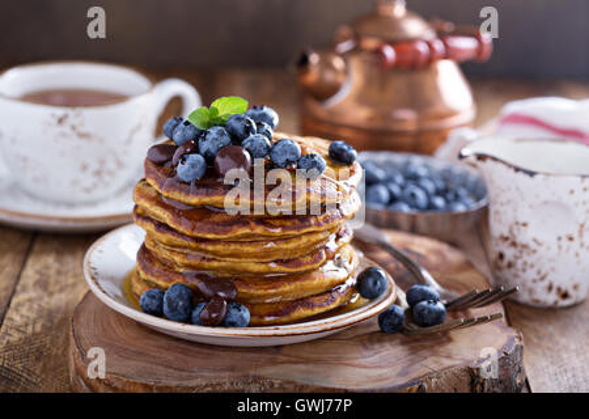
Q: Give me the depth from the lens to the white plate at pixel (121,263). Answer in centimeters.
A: 63 cm
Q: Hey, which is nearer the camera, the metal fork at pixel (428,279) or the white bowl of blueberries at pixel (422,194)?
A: The metal fork
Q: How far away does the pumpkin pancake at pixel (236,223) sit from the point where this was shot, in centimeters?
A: 57 cm
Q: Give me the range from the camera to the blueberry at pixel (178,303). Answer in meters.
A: 0.57 m
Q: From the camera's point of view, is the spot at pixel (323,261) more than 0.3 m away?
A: Yes
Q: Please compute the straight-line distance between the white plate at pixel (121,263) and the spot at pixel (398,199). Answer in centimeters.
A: 21 cm
